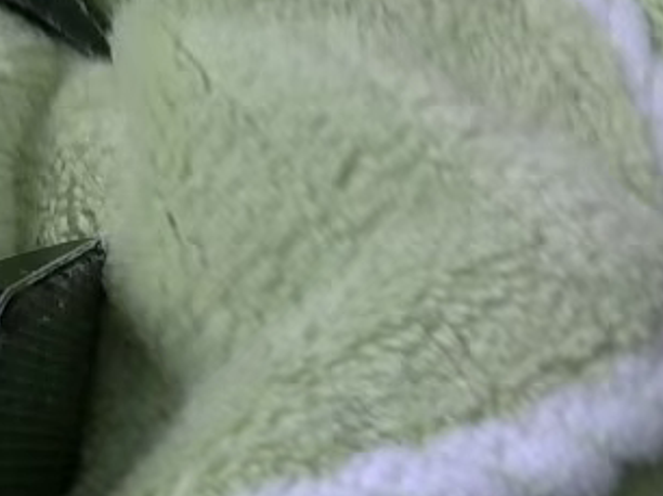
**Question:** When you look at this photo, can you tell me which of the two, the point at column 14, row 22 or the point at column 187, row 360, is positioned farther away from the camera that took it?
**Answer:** the point at column 14, row 22

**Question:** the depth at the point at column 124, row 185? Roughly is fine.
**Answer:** 4 inches

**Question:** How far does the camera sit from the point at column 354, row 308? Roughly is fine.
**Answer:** 3 inches

